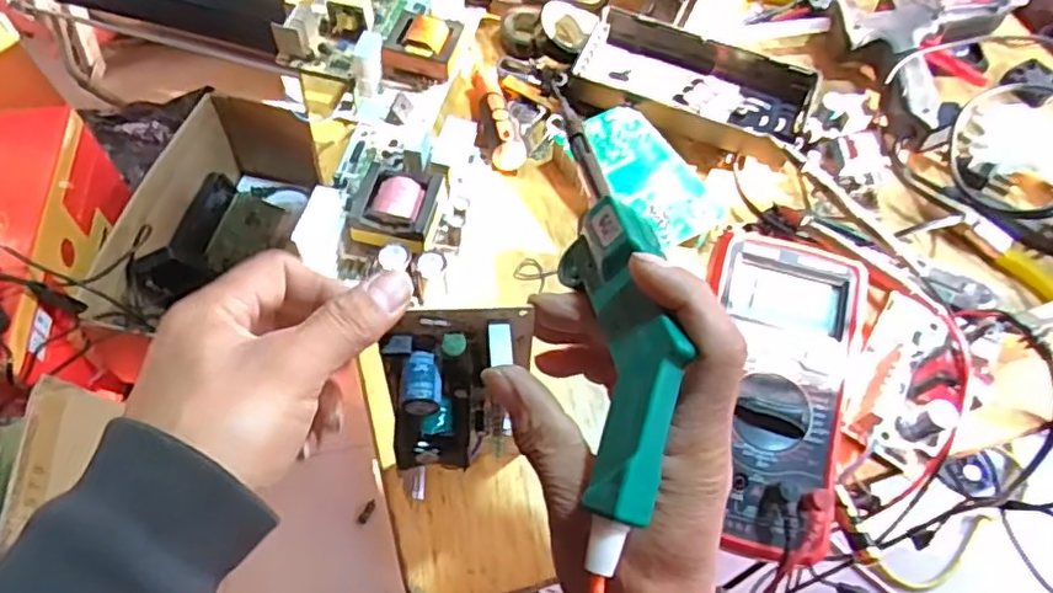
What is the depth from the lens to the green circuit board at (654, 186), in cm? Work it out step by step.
Opposite edges: (592, 116), (702, 234)
Actual size parallel to the image plane: about 11.7 cm
Size in the image = sqrt((702 - 592)^2 + (234 - 116)^2) = 161 px
Focal length: about 700 px
Depth = focal length * actual size / size in the image = 700 * 11.7 / 161 = 50.9 cm
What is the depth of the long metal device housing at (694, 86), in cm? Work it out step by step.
Opposite edges: (582, 48), (806, 123)
Actual size parallel to the image plane: about 18.8 cm
Size in the image = sqrt((806 - 582)^2 + (123 - 48)^2) = 236 px
Depth = focal length * actual size / size in the image = 700 * 18.8 / 236 = 55.8 cm
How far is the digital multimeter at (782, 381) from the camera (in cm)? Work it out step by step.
Opposite edges: (792, 242), (746, 557)
Actual size parallel to the image plane: about 18.0 cm
Size in the image = sqrt((792 - 746)^2 + (557 - 242)^2) = 318 px
Depth = focal length * actual size / size in the image = 700 * 18.0 / 318 = 39.6 cm
